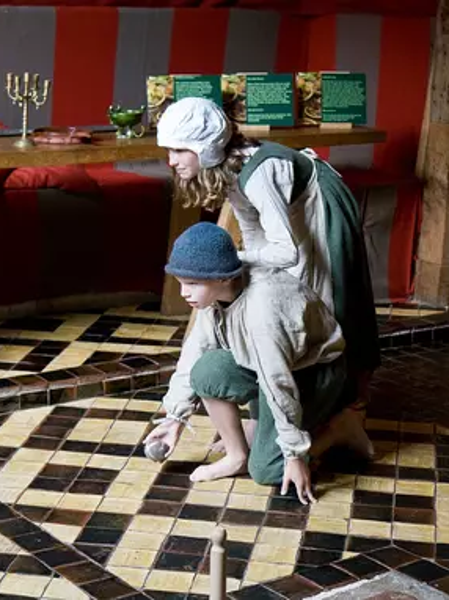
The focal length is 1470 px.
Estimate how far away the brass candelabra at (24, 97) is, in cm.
572.3
